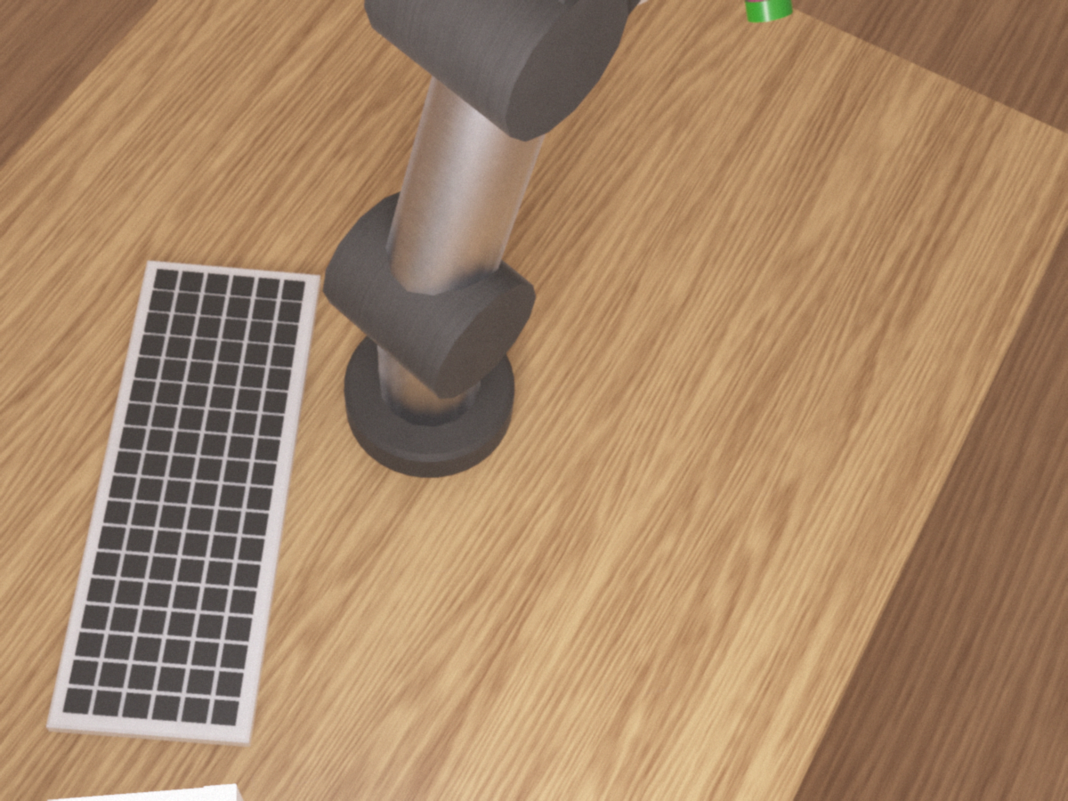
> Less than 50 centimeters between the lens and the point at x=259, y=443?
nope
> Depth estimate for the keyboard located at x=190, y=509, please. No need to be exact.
104 centimeters
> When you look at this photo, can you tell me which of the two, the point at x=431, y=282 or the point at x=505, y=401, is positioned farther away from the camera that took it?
the point at x=505, y=401
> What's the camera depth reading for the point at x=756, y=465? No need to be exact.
110 centimeters
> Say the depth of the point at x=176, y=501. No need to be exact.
104 centimeters
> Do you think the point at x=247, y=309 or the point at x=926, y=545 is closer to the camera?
the point at x=247, y=309
